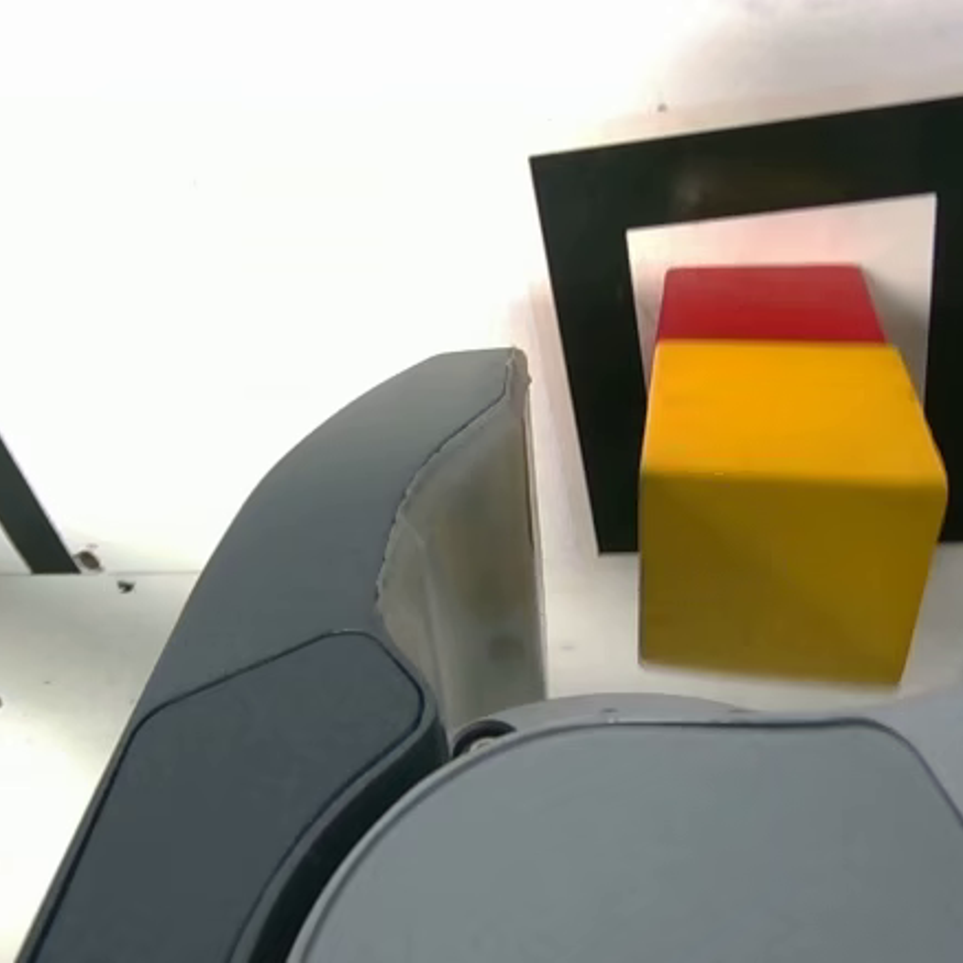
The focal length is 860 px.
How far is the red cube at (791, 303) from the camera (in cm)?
15.9
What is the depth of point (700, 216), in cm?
17.8
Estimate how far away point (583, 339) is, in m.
0.20
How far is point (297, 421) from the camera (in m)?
0.23
